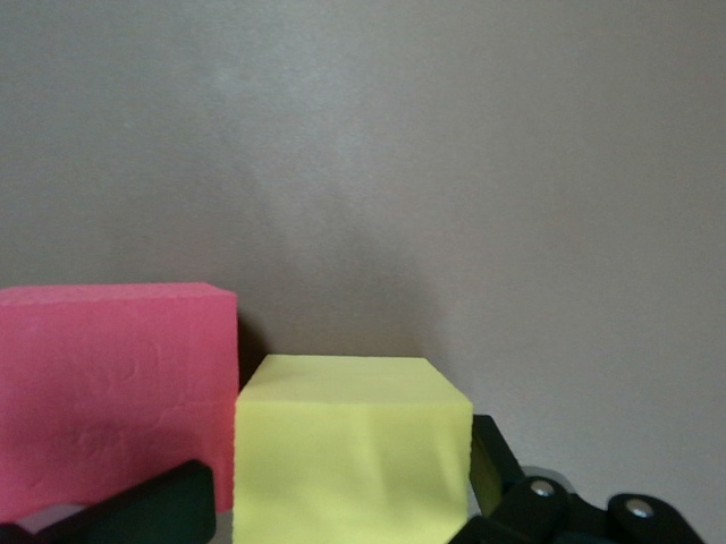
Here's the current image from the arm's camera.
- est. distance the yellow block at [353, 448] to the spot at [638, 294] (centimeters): 14.2
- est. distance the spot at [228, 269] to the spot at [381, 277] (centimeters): 6.0
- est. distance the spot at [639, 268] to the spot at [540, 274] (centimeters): 4.4
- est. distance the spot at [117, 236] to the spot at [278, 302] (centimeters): 6.6
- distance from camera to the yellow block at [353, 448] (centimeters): 11.5
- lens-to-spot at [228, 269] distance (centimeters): 17.0
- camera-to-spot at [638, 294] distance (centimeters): 18.4
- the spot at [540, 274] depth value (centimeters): 18.1
